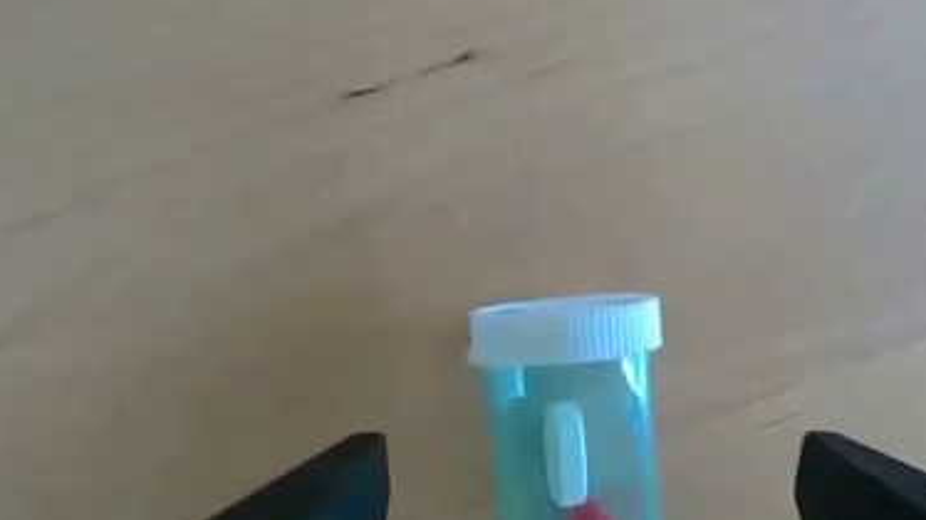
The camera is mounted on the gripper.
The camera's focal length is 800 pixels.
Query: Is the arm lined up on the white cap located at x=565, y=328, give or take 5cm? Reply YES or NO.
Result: YES.
